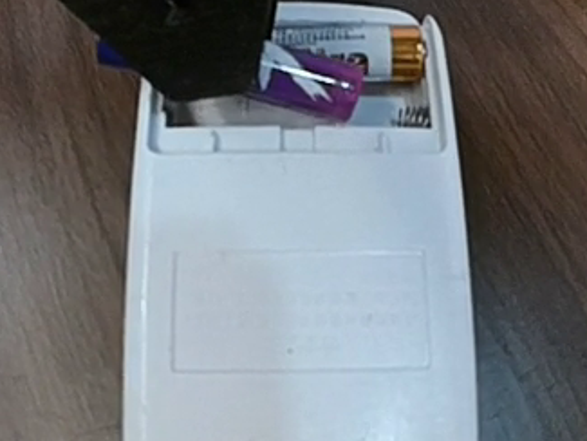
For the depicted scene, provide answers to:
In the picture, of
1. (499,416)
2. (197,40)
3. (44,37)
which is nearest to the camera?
(197,40)

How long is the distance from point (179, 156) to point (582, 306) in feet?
0.265

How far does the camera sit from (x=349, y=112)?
4.04 inches

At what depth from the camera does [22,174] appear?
11.8 cm

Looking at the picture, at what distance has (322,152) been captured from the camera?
97mm

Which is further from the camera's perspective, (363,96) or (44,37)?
(44,37)

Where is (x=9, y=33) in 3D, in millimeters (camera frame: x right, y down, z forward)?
(-66, -45, 129)

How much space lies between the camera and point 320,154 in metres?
0.096

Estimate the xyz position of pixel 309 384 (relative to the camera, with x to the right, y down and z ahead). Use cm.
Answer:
(0.2, 2.3, 8.5)

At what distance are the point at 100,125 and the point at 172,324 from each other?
5.4 centimetres

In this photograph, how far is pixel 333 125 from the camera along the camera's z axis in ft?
0.336

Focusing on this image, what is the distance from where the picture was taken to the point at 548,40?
130mm

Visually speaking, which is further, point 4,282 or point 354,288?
point 4,282

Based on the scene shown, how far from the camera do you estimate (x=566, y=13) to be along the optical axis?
133 millimetres

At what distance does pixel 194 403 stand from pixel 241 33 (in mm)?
52

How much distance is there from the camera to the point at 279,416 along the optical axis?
0.272ft

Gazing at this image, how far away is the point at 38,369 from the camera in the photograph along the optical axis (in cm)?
10.6

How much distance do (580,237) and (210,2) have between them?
0.085 metres

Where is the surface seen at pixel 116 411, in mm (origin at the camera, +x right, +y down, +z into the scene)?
(-32, 34, 104)

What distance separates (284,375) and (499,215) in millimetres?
57

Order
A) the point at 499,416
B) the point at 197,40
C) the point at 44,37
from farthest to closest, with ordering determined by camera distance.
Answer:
the point at 44,37 > the point at 499,416 > the point at 197,40

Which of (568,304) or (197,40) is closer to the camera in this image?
(197,40)

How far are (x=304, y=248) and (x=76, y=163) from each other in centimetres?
5.5
